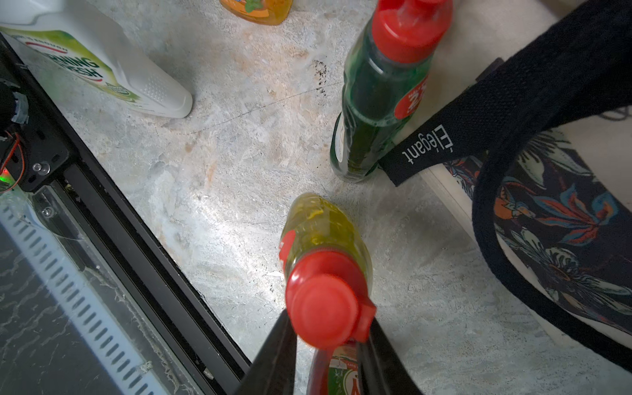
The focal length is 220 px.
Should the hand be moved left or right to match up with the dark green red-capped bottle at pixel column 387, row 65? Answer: My answer: right.
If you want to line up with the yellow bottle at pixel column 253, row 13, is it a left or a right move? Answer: It's left for the yellow bottle at pixel column 253, row 13.
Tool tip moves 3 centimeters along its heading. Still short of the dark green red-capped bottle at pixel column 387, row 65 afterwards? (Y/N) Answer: Y
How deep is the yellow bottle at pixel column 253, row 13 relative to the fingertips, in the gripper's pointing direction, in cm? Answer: 27.3 centimeters from the fingertips.
